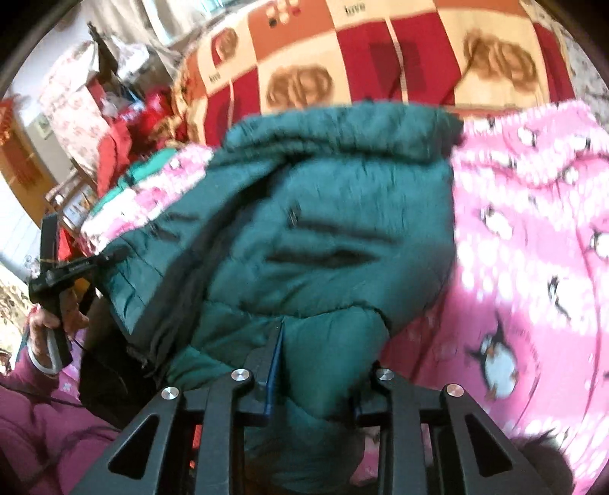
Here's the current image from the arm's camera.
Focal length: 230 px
Taking the jacket at <324, 229> as the reference, the spot at <253, 118> is farther away by 8 inches.
Taking the spot at <354, 257> as the reference, the spot at <183, 282> is farther away by 2 inches.
Taking the spot at <504, 266> as the reference, the spot at <310, 95> is farther away by 12 inches.
Taking the spot at <233, 242> as the reference, the spot at <350, 73> is farther away by 6 inches.
The segment joining the spot at <354, 257> and the jacket at <324, 229> has a length of 2 inches.
The spot at <350, 73> and the spot at <183, 282> are 21 inches apart.
